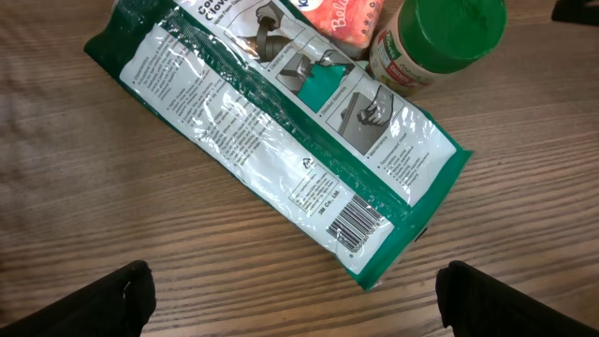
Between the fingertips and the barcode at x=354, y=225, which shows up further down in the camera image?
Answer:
The fingertips.
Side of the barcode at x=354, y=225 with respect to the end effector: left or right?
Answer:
Right.
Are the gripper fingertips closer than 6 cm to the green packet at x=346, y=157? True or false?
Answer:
False.
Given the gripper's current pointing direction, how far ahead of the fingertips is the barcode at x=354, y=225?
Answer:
11.8 cm.
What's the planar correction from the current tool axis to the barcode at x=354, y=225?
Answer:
Right by 4.1 cm, then down by 6.7 cm.
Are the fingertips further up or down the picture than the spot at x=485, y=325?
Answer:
Up.
